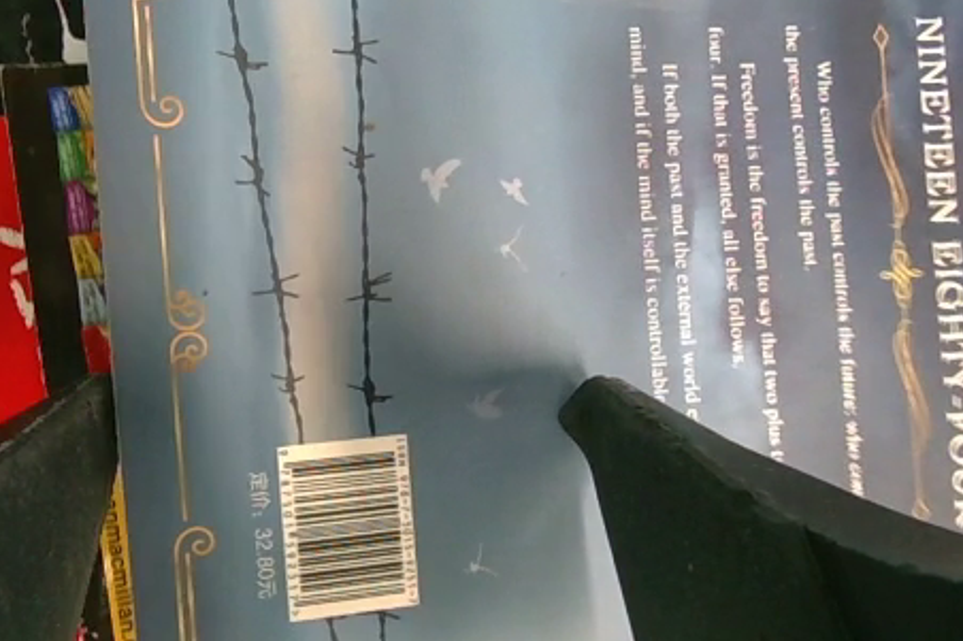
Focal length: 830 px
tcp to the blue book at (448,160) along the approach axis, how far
about 1.2 in

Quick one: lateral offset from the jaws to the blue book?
right: 0.6 in

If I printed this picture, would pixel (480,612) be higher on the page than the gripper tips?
no

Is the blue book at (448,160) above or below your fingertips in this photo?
above

